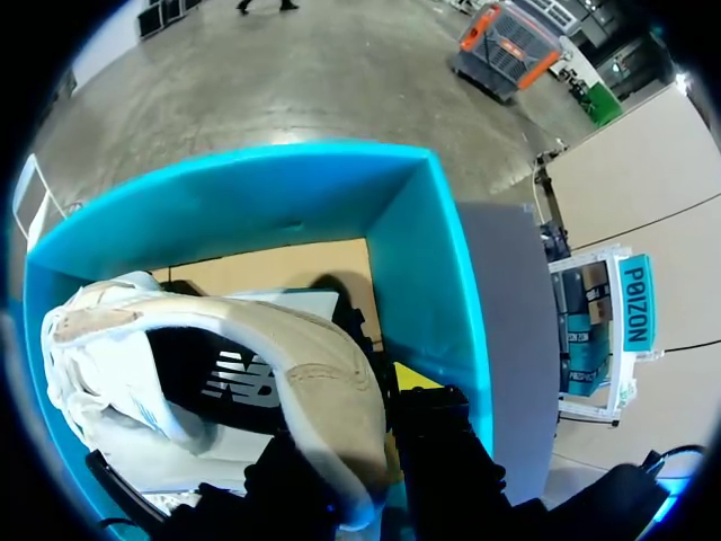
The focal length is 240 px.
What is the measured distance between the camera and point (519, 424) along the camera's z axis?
0.862 feet

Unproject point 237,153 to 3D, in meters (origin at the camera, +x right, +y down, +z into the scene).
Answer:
(-0.064, -0.056, 0.084)

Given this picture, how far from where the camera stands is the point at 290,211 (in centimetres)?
14.7

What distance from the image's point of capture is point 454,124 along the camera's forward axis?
1.47 metres

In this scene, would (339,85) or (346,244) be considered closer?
(346,244)

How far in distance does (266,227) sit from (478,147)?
6.095 feet

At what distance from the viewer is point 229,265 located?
0.641 ft

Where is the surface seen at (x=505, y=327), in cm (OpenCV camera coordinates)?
(17.7, 6.9, 28.6)

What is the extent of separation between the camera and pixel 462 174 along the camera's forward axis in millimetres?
1378

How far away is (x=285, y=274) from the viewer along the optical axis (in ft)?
0.69

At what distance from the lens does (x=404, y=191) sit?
0.14 meters

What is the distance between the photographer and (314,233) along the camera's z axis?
198 mm

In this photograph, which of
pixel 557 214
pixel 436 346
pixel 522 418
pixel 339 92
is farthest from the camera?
pixel 557 214

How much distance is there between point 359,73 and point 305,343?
2025 millimetres

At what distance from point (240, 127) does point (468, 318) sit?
1507mm

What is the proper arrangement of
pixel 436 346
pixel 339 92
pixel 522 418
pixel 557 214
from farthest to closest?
1. pixel 557 214
2. pixel 339 92
3. pixel 522 418
4. pixel 436 346

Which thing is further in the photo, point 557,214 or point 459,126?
point 557,214

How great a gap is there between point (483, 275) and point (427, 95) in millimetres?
1905

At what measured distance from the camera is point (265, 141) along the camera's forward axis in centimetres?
103.7

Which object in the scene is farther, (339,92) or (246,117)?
(339,92)

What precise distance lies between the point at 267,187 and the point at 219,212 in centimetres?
4.0

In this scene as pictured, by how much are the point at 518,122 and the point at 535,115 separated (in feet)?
2.79

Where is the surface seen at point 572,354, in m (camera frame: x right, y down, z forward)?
(1.015, 0.399, 0.862)
